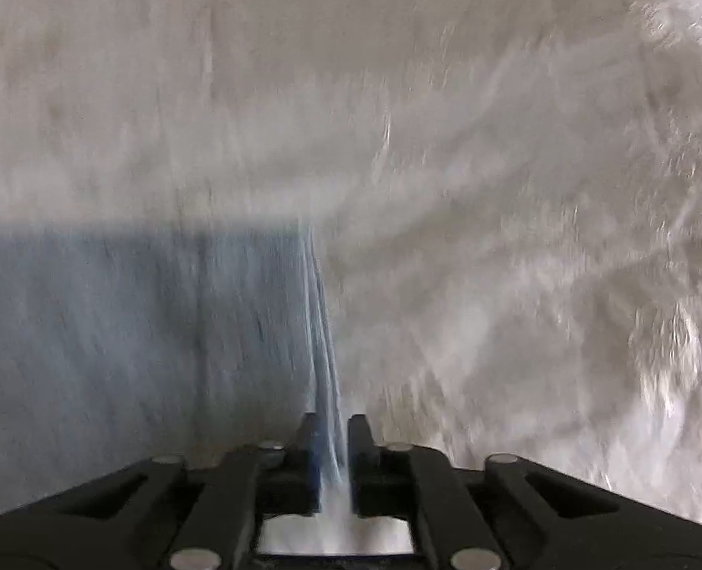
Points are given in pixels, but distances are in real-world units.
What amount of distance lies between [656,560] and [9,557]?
0.306 ft

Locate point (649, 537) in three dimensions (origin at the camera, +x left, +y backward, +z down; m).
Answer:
(-0.046, -0.055, 0.037)

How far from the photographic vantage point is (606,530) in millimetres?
59

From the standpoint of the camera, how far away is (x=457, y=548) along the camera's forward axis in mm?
58

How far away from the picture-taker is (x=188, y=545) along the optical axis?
0.057 metres

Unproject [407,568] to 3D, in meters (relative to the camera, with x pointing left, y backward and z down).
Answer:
(-0.008, -0.056, 0.038)

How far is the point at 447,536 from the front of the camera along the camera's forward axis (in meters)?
0.062

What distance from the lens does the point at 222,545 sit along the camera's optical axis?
58mm

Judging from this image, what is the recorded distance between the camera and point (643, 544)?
0.054 meters

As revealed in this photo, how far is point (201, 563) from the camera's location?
0.054 metres

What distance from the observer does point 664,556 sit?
0.166ft
